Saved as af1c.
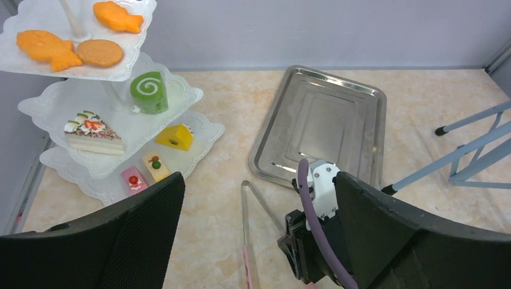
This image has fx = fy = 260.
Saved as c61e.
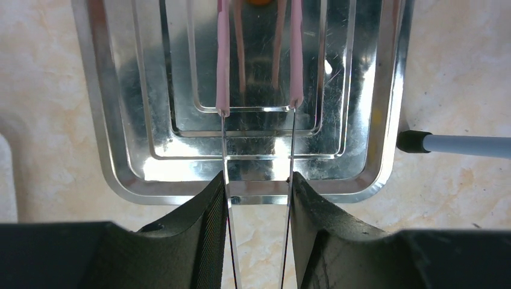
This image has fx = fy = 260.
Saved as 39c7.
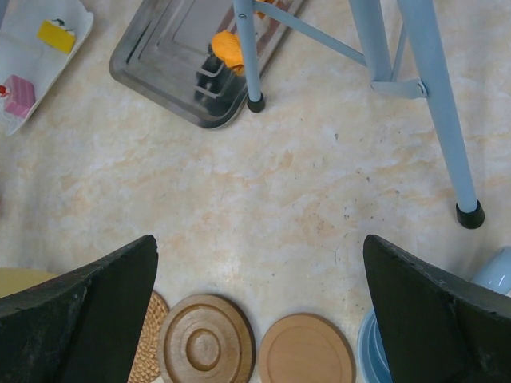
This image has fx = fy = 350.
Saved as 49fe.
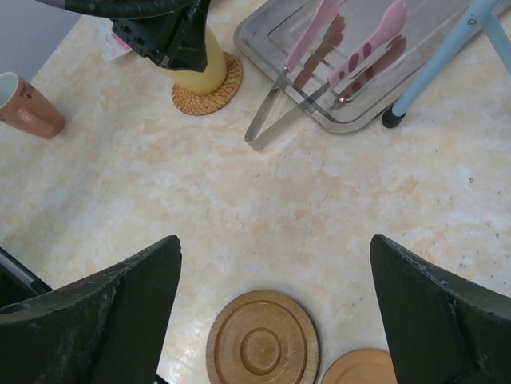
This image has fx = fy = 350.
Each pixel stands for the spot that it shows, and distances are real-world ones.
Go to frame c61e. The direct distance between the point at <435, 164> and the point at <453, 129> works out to thirty-four millimetres.
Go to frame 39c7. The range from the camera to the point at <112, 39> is five hundred fifty-three millimetres.
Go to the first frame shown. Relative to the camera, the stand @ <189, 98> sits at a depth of four hundred thirteen millimetres.
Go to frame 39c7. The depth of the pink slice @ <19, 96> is five hundred eighty-two millimetres.
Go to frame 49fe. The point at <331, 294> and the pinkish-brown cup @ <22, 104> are four hundred eighty-two millimetres apart.
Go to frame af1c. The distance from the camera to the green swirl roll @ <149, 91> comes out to three hundred eighty millimetres.
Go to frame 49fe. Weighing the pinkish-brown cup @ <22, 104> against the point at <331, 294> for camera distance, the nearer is the point at <331, 294>.
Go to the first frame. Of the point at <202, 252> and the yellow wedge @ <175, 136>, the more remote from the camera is the yellow wedge @ <175, 136>.
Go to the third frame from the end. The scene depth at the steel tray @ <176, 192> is two hundred forty-four millimetres.
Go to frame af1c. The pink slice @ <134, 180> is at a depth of four hundred twenty-five millimetres.
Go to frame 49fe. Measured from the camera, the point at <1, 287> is four hundred sixty-four millimetres away.
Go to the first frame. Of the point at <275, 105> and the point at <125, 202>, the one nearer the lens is the point at <125, 202>.
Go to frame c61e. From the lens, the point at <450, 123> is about two hundred thirty-one millimetres away.
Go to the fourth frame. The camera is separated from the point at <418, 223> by three hundred fifteen millimetres.
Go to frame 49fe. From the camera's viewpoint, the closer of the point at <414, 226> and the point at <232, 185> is the point at <414, 226>.
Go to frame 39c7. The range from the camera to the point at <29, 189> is five hundred sixty-two millimetres.
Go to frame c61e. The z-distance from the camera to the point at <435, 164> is two hundred forty-two millimetres.
